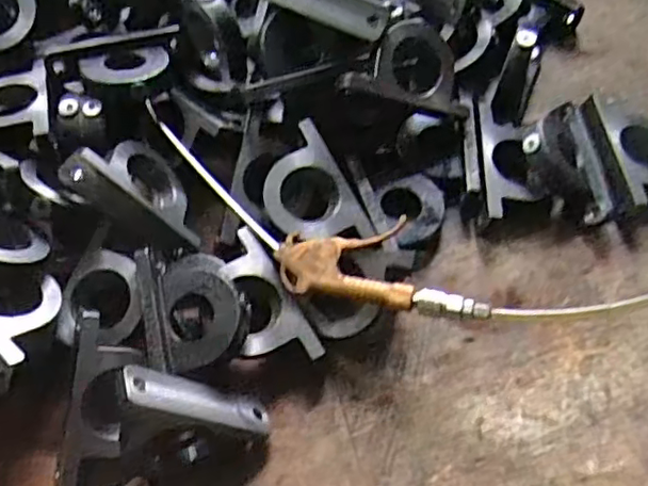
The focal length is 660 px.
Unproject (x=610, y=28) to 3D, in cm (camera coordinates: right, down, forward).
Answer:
(37.4, -28.1, 87.2)

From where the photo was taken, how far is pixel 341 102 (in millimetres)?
743

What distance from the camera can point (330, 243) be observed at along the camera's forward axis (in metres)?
0.628

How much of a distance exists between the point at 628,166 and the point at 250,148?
0.412 meters

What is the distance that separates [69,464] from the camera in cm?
56.8

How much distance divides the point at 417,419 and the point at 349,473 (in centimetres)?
8.2

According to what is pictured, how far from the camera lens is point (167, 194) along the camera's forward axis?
0.696 metres

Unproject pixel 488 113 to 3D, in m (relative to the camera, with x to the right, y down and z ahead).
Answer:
(0.189, -0.149, 0.761)

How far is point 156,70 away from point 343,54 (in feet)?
0.665

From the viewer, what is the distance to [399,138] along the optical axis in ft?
2.492

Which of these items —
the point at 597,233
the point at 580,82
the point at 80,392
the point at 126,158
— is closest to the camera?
the point at 80,392

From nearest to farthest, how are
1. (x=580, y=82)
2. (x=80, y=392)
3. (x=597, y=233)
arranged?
(x=80, y=392) → (x=597, y=233) → (x=580, y=82)

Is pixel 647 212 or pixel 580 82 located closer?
pixel 647 212

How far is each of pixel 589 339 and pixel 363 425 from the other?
0.800 feet

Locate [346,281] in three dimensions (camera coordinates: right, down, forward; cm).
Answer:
(2.1, 3.6, 61.3)

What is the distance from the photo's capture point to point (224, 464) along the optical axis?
1.960 ft

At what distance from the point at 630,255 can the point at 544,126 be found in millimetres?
166

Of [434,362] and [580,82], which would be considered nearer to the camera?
[434,362]

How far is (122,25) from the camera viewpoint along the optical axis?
0.746 metres

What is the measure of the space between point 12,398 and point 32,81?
322 mm

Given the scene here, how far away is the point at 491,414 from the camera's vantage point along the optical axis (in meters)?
0.626

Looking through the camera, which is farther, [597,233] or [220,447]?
[597,233]

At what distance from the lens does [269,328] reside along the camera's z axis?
62.4cm
